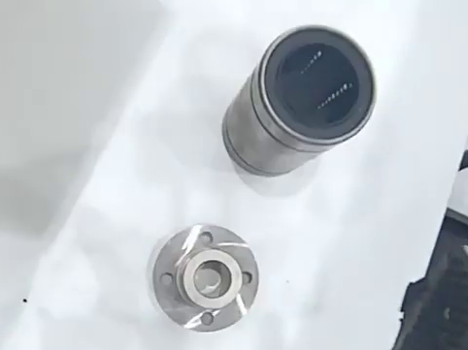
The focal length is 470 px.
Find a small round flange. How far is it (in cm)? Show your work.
Pixel: (203, 277)
Opposite edges: (150, 278), (258, 278)
Apparent span = 258 - 150 = 108 px
True span ≈ 5.8 cm
Depth = focal length × true span / apparent span = 470 × 5.8 / 108 = 25.2 cm
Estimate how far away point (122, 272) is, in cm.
24.6
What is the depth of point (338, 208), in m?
0.263
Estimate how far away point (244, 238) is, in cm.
25.5
